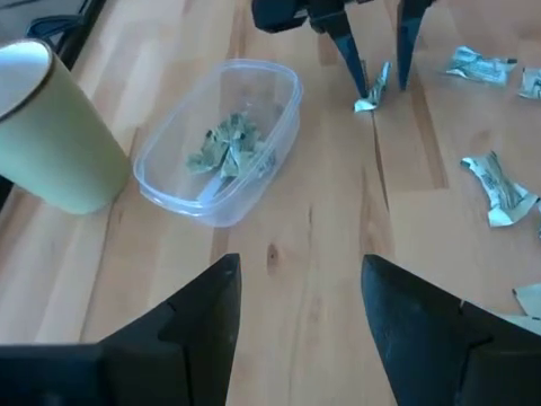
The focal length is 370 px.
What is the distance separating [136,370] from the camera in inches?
1.60

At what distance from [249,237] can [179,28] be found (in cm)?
32.0

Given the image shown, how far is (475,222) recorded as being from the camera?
239mm

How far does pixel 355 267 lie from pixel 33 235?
283 millimetres

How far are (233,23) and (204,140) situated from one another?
7.47 inches

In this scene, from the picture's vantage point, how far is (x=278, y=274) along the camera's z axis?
25.2cm

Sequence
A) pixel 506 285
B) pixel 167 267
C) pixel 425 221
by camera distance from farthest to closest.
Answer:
1. pixel 167 267
2. pixel 425 221
3. pixel 506 285

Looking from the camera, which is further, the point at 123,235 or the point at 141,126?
the point at 141,126

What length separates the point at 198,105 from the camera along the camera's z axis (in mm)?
323

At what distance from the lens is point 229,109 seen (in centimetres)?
34.6

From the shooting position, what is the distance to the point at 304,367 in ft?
0.709

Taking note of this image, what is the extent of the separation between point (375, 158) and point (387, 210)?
4.7 cm

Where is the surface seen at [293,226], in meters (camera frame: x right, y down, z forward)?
(0.017, 0.017, 0.270)

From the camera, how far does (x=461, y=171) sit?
26.1 cm

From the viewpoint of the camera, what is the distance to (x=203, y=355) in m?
0.066

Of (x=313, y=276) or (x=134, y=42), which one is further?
(x=134, y=42)

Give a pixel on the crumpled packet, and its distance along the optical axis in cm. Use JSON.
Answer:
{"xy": [373, 93], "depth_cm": 31.2}

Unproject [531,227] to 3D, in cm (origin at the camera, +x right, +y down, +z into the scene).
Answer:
(16.4, 1.5, 22.8)
